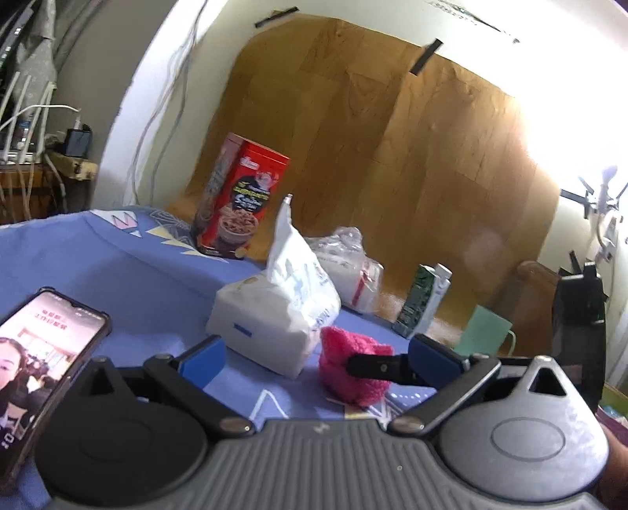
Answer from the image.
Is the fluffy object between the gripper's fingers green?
No, it's pink.
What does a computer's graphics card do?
It processes and produces the images shown on the screen.
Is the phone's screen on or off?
On
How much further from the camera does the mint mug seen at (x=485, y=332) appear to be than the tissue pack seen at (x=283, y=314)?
23.2 centimeters
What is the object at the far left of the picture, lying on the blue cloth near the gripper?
A smartphone
